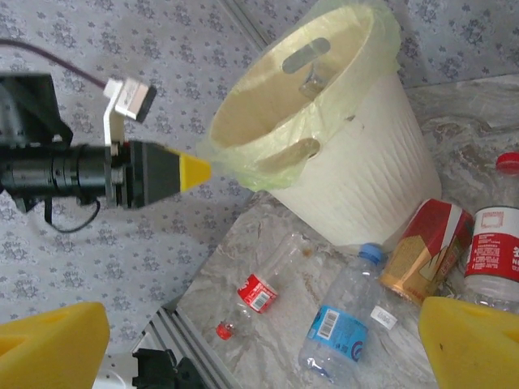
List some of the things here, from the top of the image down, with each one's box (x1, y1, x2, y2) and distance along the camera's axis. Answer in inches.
white trash bin: [199, 0, 441, 250], 13.0 in
yellow plastic bag: [198, 0, 401, 190], 22.2 in
clear plastic bottle: [461, 152, 519, 310], 13.4 in
red and gold can: [380, 199, 474, 306], 15.8 in
clear plastic bottle: [216, 233, 314, 340], 22.1 in
clear plastic bottle: [298, 244, 383, 384], 15.8 in

